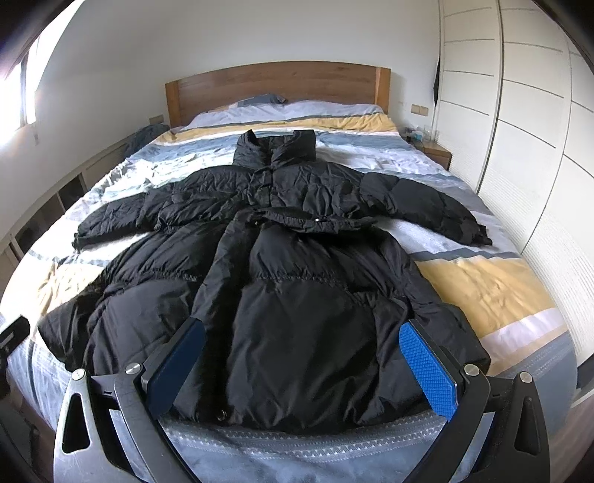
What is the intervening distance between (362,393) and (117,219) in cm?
61.5

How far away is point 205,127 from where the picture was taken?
131.9cm

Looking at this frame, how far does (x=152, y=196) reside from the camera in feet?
1.651

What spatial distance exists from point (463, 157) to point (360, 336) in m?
1.796

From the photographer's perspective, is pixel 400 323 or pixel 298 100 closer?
pixel 400 323

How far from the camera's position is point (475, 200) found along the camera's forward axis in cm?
60.0

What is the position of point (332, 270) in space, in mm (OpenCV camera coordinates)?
(37, 20, 282)

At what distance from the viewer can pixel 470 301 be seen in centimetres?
30.5

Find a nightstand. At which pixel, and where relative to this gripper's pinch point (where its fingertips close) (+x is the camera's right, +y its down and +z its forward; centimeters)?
[436, 151], offset (104.0, -83.8, 129.6)

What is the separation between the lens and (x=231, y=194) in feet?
1.613

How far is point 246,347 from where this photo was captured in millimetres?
182

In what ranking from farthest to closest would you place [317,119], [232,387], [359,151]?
[317,119]
[359,151]
[232,387]

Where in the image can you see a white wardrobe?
(520, 123)

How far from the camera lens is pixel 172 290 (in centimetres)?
22.6

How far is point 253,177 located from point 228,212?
19.2 cm

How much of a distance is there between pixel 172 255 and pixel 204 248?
1.81 inches

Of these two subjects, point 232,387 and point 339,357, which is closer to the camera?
point 232,387

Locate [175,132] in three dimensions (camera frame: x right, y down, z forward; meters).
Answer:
(-0.944, -0.900, 1.332)

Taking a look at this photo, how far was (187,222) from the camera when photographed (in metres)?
0.375
